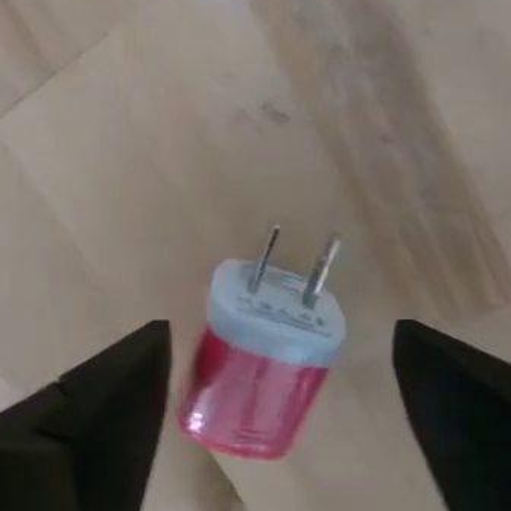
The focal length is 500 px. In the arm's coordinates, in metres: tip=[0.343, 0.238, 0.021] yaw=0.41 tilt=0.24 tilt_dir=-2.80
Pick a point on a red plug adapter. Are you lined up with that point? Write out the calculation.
Red plug adapter: pixel (260, 377)
Where the gripper would land: (281, 341)
Gap right in the image ≈ -0.001 m
Gap up in the image ≈ 0.001 m
Image right, in the arm's axes = (cos(yaw), sin(yaw)) = (cos(0.41), sin(0.41)) = (0.917, 0.399)
Image up, in the arm's axes = (-sin(yaw), cos(yaw)) = (-0.399, 0.917)
Move = gap right × image right + gap up × image up = -0.001 × (0.917, 0.399) + 0.001 × (-0.399, 0.917) = (-0.001, 0.001) m
Goal = tip + move = (0.343, 0.238) + (-0.001, 0.001) = (0.342, 0.239) m
Distance to move = √((-0.001)² + 0.001²) = 0.001 m
Lined up (within 0.02 m)? 0.001 < 0.02, so yes
